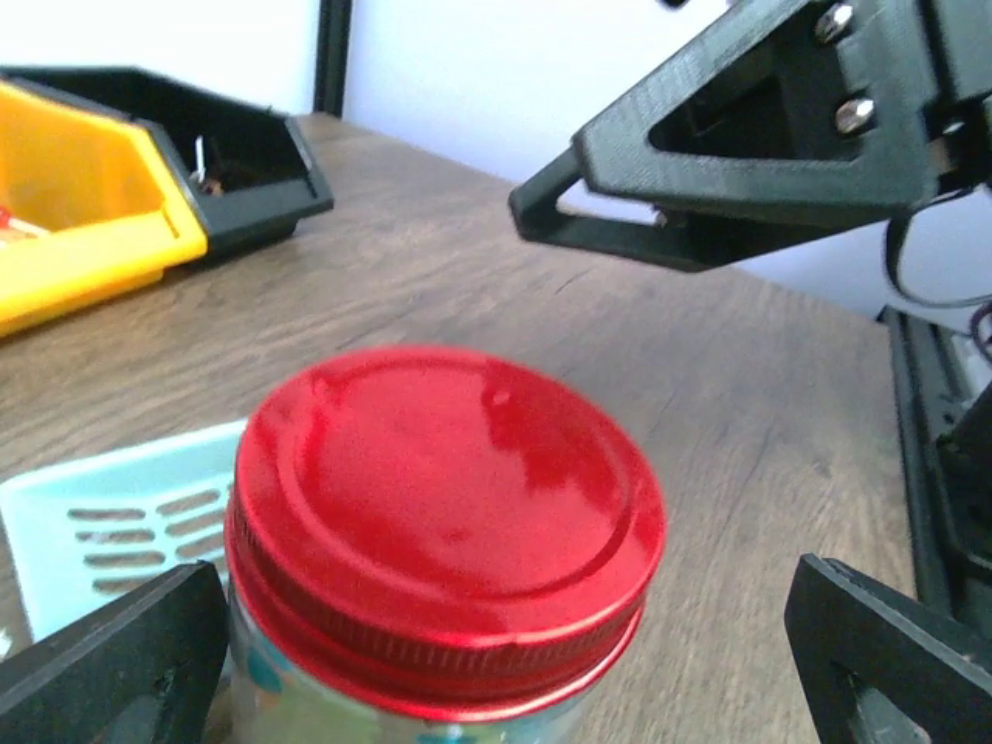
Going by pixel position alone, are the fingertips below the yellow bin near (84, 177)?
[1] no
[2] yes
2
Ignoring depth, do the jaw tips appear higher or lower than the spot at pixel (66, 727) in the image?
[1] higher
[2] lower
1
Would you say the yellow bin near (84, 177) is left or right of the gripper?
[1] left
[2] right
1
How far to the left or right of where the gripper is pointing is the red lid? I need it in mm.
left: 8 millimeters
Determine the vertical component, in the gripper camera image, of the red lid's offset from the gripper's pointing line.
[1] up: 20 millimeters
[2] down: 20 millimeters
1
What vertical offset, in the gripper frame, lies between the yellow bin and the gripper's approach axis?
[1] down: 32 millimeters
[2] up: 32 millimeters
2
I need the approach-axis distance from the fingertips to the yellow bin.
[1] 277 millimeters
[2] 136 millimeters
1
